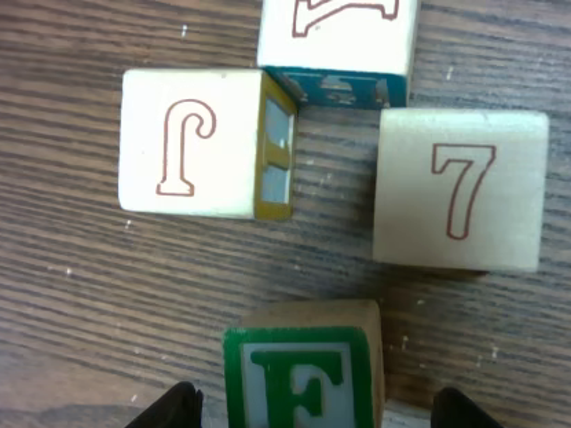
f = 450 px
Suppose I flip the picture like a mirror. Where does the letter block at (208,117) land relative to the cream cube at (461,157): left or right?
Right.
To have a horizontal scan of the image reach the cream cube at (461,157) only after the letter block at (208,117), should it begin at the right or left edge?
Left.
